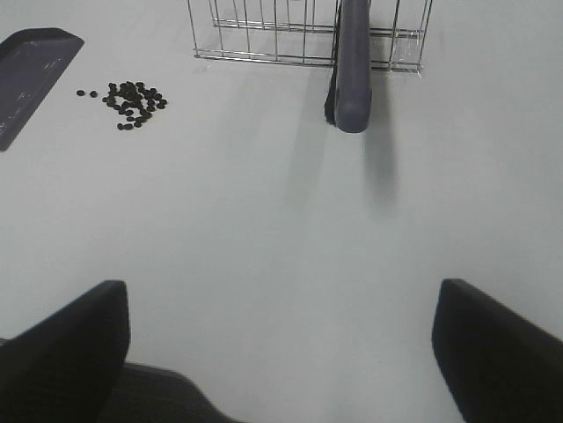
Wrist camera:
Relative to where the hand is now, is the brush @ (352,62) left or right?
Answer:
Right
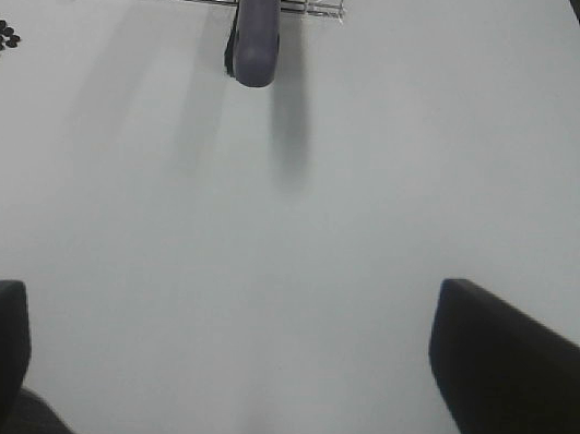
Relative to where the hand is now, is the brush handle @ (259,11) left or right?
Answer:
Right
